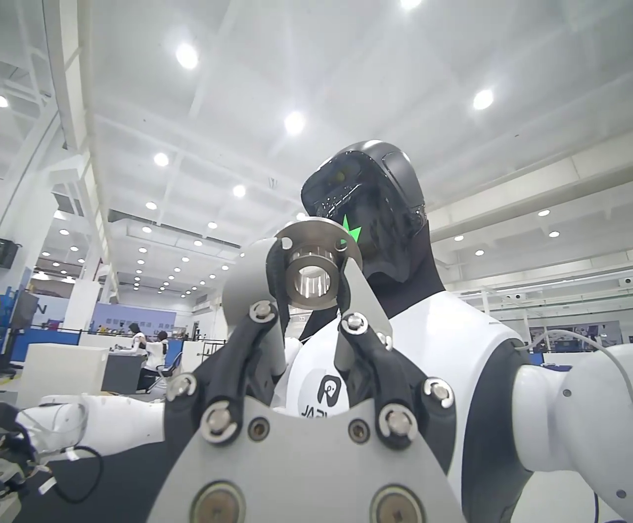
Please identify which of the flanged metal hub at <317, 232> and the point at <108, 135> is nearest the camera.
Answer: The flanged metal hub at <317, 232>.
What's the z-distance of the point at <432, 79> from the camera?
Answer: 12.7 ft.
Please verify whether the lens is less than 39 ft from the point at <114, 197>. True or false?
Answer: True.
How far off is the point at <470, 385> from whoever took this picture?
Answer: 0.7 ft.
Could you check if the point at <263, 100> is closer to the camera than 28 ft? True or false?
Answer: True.
i need the depth for the point at <372, 409>
Answer: 0.2 ft.
Is the gap between the camera and the point at <200, 43> smaller than 6 ft? True or false?
Answer: False.
how far is it the flanged metal hub at <317, 232> to the point at <470, 385>
Answer: 0.6 ft.
